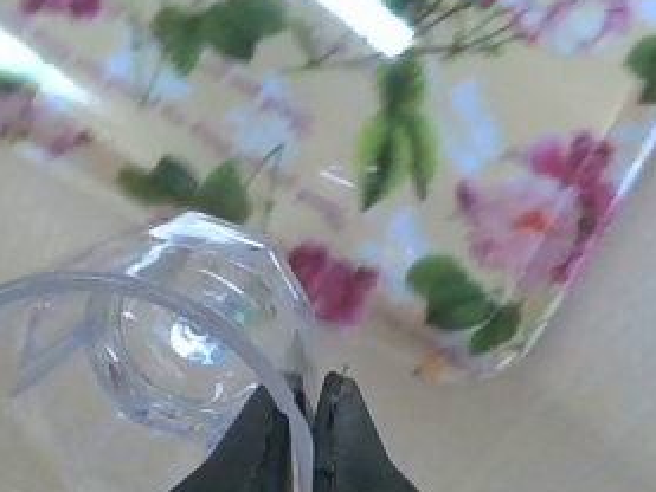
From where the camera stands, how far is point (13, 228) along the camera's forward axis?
0.897ft

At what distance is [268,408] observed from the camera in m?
0.126

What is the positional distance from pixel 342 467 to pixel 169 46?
0.584ft

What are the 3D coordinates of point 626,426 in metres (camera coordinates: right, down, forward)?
(0.080, 0.048, 0.247)

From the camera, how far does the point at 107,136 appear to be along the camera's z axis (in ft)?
0.859

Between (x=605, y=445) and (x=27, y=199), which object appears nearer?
(x=605, y=445)

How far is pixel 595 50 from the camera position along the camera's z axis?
235 mm

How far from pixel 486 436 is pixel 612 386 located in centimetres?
3.6

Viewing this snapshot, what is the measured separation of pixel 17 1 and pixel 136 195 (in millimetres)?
63

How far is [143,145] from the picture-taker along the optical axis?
0.260m

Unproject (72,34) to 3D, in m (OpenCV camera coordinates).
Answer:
(-0.070, -0.058, 0.260)

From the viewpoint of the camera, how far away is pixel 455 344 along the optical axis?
0.247 m

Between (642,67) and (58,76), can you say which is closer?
(642,67)

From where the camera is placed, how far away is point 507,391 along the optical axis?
0.252 meters

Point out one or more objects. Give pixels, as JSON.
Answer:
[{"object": "clear glass", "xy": [91, 377]}]

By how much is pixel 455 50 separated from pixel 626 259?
0.070 metres

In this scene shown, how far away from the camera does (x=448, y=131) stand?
244mm
